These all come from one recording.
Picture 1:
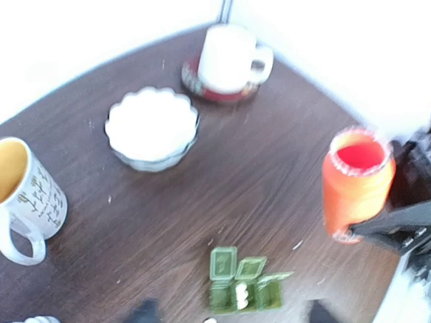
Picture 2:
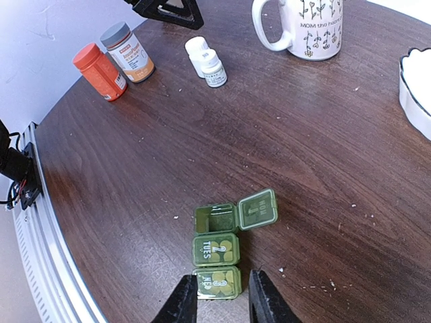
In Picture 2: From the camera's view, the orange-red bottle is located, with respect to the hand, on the left.
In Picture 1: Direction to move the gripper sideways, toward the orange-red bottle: right.
